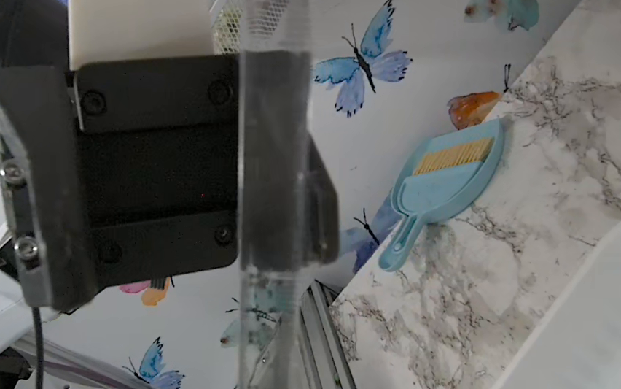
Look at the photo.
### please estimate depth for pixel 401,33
63.9 cm

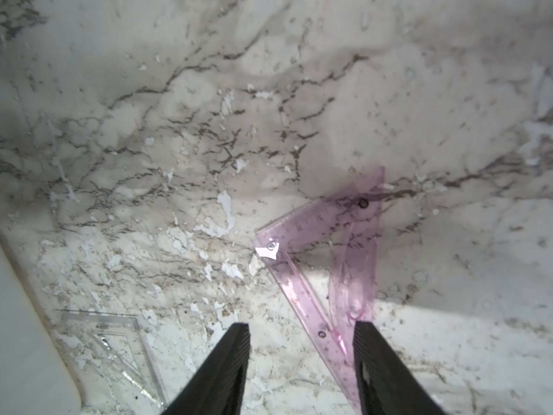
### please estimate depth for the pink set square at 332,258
10.7 cm

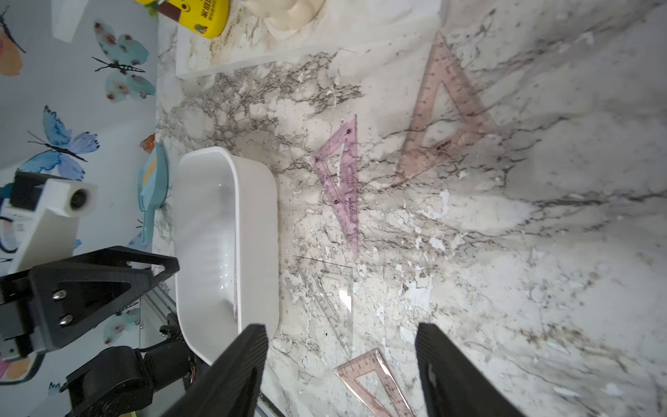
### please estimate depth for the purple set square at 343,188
24.0 cm

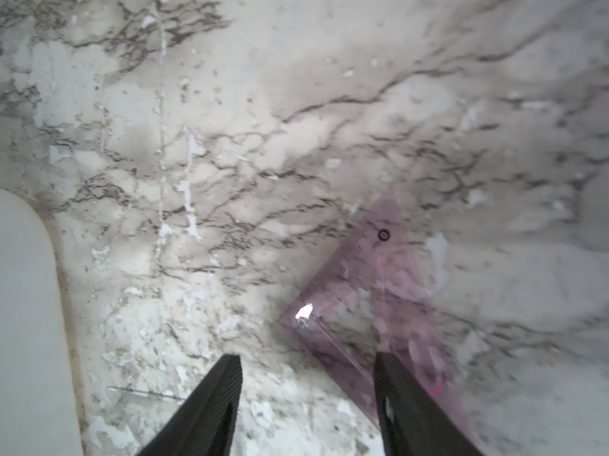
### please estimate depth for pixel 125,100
12.4 cm

